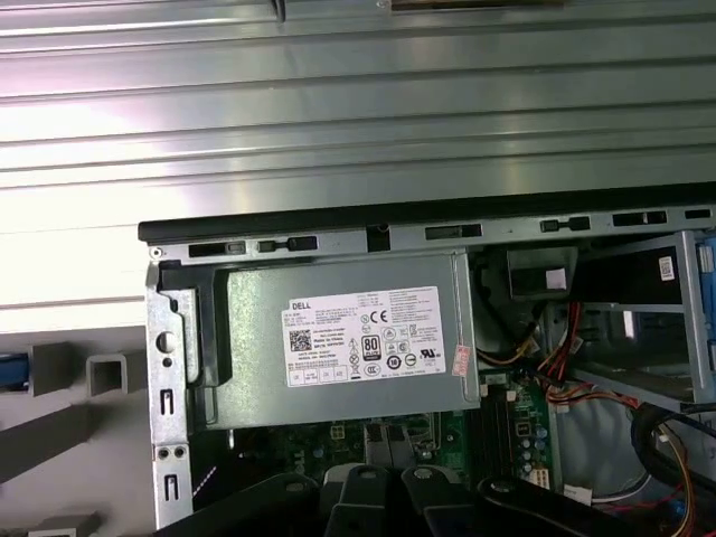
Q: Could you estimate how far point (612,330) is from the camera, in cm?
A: approximately 36.3 cm
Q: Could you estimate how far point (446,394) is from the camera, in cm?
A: approximately 21.5 cm
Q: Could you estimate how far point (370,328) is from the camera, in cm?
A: approximately 21.6 cm
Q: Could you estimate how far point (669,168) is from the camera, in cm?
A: approximately 38.8 cm
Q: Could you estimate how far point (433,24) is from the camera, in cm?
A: approximately 39.2 cm
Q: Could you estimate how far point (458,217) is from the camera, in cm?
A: approximately 21.0 cm
